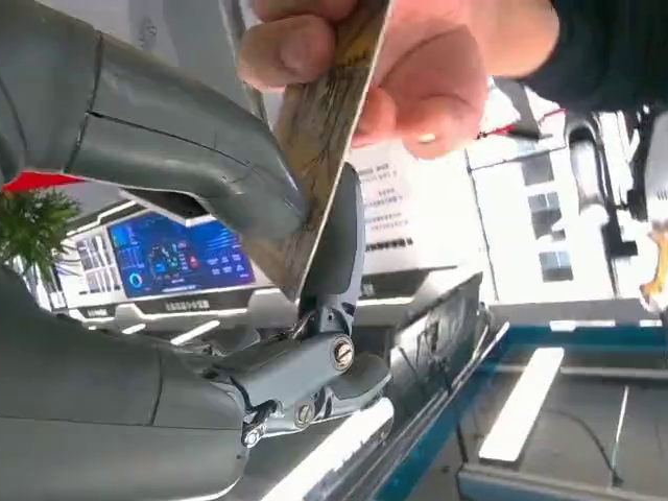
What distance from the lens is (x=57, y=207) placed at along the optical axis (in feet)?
8.342

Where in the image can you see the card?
[325, 147]

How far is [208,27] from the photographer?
1232 millimetres

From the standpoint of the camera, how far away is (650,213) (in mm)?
1525

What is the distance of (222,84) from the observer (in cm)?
126.6

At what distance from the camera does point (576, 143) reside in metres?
1.615

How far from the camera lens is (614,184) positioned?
1.637 meters

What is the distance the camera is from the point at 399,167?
17.043 ft

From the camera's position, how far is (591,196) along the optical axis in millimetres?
1612
